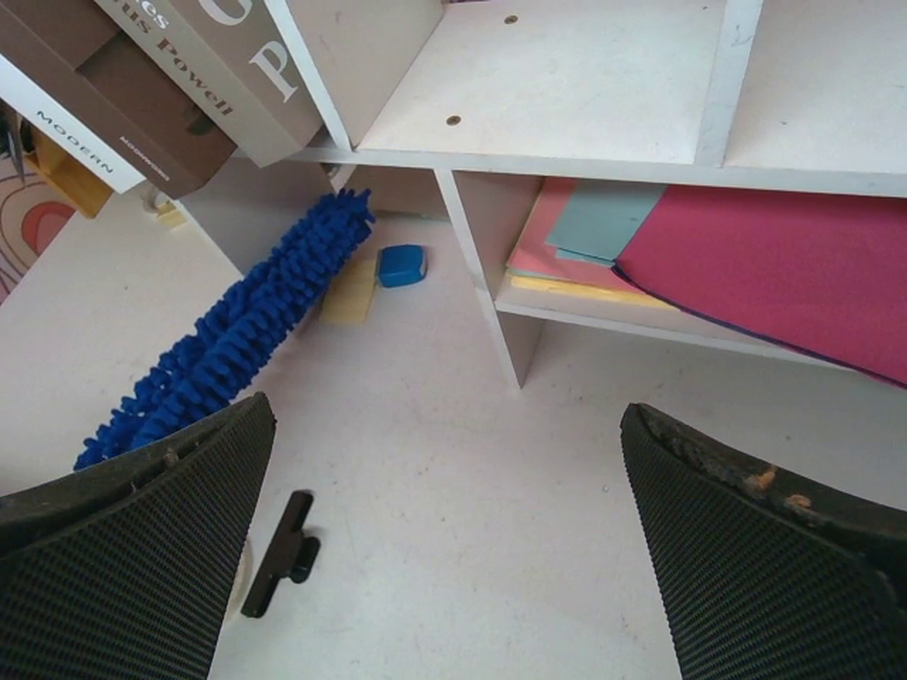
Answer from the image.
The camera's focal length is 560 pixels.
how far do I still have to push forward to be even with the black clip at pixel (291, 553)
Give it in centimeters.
The black clip at pixel (291, 553): 7.4 centimeters.
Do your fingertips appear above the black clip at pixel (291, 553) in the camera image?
Yes.
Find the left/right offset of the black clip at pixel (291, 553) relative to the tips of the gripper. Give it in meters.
About 0.127 meters left, I think.
